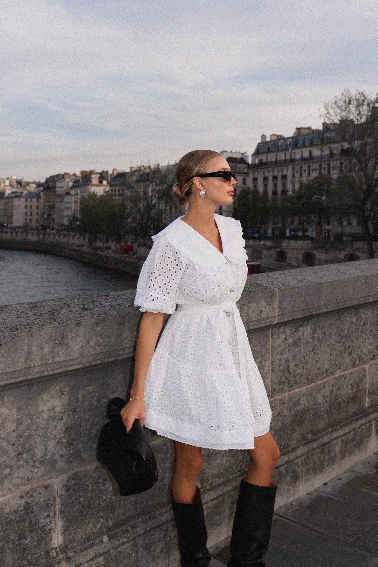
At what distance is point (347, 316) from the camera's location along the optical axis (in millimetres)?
3747

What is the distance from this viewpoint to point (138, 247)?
77.6m

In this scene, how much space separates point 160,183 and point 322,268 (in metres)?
68.4

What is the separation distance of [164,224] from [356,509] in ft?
236

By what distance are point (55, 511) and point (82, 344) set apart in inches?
24.3

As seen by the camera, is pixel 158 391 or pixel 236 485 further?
pixel 236 485

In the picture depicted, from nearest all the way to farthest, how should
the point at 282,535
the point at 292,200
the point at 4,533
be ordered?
the point at 4,533, the point at 282,535, the point at 292,200

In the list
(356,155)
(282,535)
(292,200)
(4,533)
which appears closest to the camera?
(4,533)

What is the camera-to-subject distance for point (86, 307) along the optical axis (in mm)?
2509

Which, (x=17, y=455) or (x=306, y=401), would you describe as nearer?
(x=17, y=455)

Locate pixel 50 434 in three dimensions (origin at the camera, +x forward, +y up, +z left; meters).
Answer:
(2.39, -0.54, 0.49)

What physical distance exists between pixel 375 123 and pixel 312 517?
37.8 m

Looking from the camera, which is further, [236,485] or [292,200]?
[292,200]

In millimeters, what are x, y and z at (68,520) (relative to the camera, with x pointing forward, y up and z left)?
(2474, -866, 442)

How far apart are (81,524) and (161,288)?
952 mm

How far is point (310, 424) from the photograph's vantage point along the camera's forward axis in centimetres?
356

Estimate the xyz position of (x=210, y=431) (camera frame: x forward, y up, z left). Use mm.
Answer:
(2385, -526, -77)

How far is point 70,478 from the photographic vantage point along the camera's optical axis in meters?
2.47

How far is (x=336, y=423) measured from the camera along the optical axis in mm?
3737

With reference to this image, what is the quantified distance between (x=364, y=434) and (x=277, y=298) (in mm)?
1265

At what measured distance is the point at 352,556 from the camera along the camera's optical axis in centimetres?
286

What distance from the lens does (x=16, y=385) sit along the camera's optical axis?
2248mm

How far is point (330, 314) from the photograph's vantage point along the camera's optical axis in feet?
11.9
